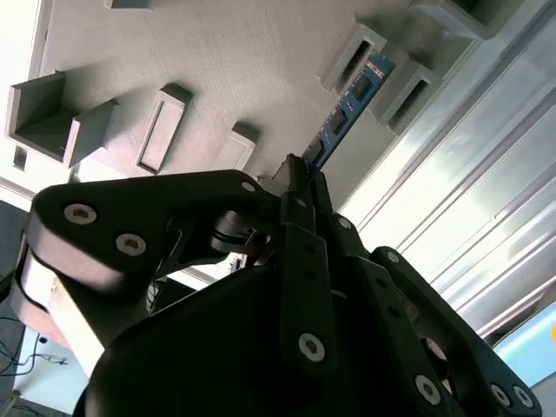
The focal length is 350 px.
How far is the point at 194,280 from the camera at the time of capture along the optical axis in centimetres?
29.4

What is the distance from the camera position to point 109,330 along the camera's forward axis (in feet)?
0.225

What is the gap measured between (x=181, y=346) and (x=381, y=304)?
0.050 metres

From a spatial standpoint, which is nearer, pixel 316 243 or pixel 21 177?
pixel 316 243

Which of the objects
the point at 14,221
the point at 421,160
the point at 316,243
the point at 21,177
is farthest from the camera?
the point at 14,221

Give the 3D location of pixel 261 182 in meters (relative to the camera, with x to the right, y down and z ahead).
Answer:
(-0.006, -0.009, 0.136)

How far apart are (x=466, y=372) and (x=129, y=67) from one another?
0.711 feet

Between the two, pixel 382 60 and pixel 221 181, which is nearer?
pixel 221 181

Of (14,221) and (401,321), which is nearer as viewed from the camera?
(401,321)

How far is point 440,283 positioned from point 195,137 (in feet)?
0.721

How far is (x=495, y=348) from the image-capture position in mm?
273

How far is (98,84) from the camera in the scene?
20.9 centimetres

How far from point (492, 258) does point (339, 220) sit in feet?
0.632

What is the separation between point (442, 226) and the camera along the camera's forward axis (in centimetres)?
24.8

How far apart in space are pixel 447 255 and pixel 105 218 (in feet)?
0.827

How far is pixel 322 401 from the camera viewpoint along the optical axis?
0.064m

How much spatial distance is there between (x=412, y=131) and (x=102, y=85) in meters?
0.193

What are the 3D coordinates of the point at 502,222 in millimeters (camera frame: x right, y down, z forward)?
(161, 12, 243)

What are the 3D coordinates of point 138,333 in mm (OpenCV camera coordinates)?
(-25, 23, 62)

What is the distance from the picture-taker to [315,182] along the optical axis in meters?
0.151

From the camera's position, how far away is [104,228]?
76mm

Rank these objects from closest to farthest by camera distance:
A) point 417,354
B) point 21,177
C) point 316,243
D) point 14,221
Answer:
1. point 417,354
2. point 316,243
3. point 21,177
4. point 14,221

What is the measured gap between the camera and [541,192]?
0.229 m
